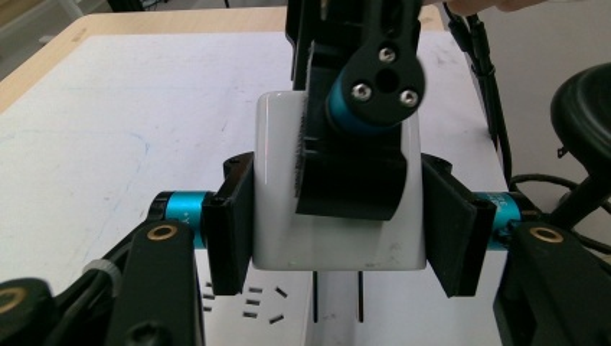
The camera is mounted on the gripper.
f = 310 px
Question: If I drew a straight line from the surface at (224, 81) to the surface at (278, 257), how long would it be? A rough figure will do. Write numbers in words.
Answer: Twelve inches

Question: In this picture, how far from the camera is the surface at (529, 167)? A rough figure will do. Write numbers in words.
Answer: Forty-three inches

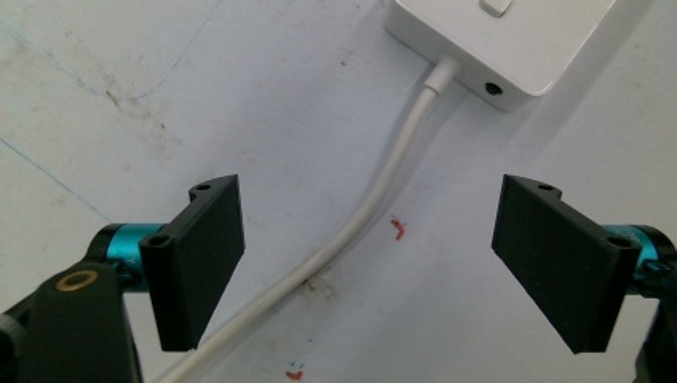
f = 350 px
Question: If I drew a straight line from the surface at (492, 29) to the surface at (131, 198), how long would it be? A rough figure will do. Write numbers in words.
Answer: Eight inches

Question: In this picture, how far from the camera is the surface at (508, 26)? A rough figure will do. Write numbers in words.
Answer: Six inches

